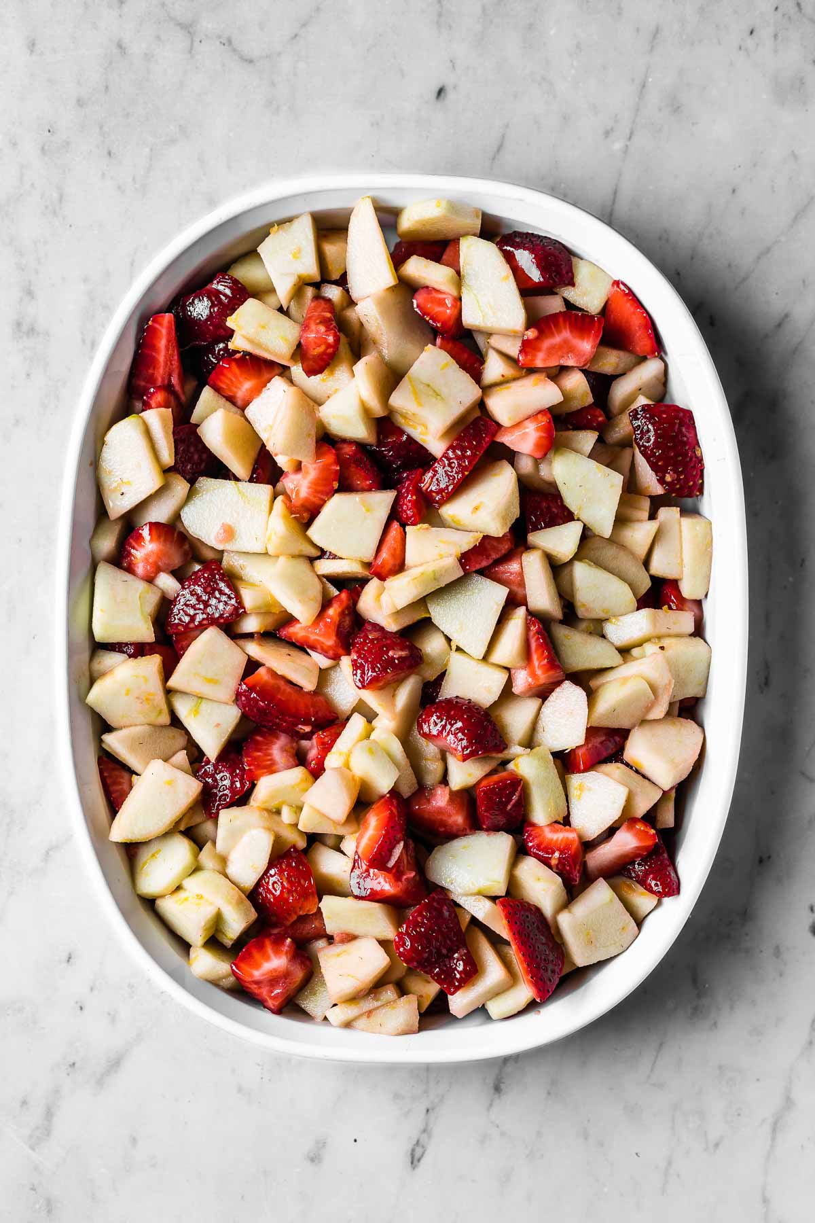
In reality, the white ceramic baking dish is 245 millimeters wide.
The pile of chopped fruit measures 219 millimeters across.
Edge to edge, the sliced strawberry at pixel (x=437, y=943) spans 25 millimeters.
The longest side of the dark red strawberry chunk at pixel (x=533, y=946) is approximately 37 millimeters.
